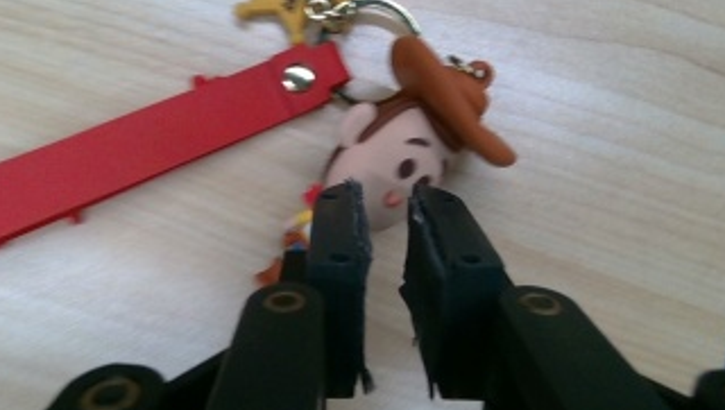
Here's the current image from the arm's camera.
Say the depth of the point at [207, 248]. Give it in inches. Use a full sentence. The picture puts the point at [207, 248] at a depth of 5.1 inches.
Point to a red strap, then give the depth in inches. [123, 157], 4.7 inches
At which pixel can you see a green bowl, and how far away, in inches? I can't tell, because I don't see any green bowl.
